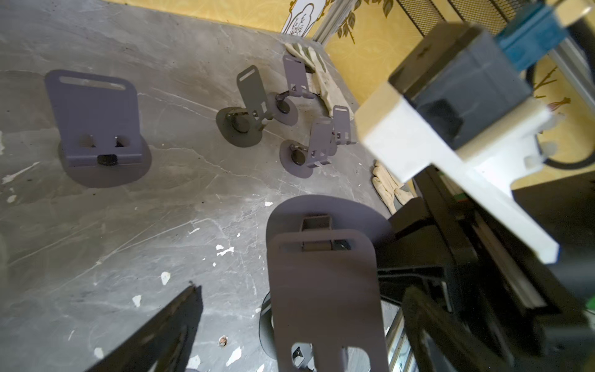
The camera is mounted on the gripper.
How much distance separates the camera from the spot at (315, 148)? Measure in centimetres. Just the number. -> 38
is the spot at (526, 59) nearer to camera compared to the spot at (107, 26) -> Yep
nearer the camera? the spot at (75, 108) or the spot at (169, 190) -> spot at (75, 108)
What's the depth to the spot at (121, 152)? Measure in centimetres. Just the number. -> 22
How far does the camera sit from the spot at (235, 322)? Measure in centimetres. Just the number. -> 26
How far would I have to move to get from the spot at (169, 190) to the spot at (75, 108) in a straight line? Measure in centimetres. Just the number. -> 12
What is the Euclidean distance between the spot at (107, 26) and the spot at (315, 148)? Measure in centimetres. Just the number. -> 37
